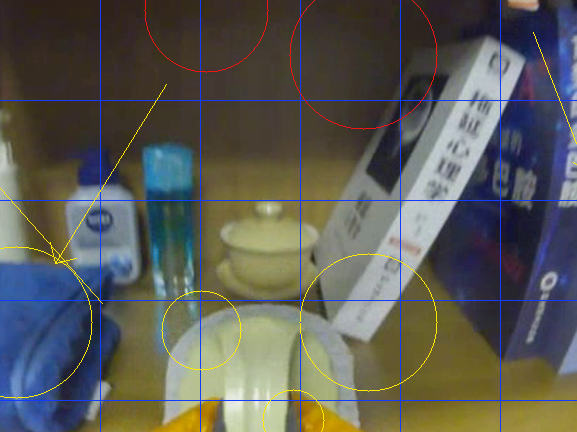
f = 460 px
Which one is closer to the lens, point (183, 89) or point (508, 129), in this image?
Point (508, 129).
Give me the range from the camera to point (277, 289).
360 mm.
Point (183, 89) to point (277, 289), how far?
224 mm.
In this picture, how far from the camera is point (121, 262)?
377 mm.
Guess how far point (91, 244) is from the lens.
365 mm.
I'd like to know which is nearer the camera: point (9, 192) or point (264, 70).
Point (9, 192).
